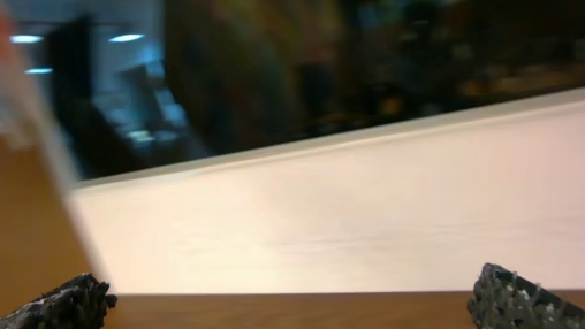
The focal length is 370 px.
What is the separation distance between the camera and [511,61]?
2.700 feet

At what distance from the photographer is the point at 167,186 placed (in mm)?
953

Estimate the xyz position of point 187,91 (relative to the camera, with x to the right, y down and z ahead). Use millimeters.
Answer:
(-293, -202, 1025)

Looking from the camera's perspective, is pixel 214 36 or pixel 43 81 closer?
pixel 214 36

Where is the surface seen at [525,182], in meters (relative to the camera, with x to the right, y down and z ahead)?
(0.437, 0.034, 0.716)

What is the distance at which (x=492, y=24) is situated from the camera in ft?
2.676

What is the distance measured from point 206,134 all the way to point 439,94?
591 millimetres

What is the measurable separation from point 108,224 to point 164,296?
0.873ft

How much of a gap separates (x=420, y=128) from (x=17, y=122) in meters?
1.020

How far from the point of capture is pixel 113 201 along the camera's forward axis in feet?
3.369

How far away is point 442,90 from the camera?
875 millimetres

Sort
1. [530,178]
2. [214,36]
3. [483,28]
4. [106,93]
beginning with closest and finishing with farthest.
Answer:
[530,178] < [483,28] < [214,36] < [106,93]

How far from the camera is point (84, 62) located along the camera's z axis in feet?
3.375

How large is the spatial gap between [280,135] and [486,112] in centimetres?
47.8

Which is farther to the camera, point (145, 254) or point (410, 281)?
point (145, 254)

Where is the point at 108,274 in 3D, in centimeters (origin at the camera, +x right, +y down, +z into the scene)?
(-57.8, 34.6, 114.4)

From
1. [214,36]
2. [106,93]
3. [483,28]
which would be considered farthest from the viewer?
[106,93]

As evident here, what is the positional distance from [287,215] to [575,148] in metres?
0.570

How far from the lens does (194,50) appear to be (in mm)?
992

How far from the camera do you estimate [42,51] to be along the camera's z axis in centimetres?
104.1

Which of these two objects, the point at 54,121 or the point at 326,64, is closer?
the point at 326,64

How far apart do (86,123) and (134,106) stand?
175 millimetres

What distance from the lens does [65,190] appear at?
1.066m
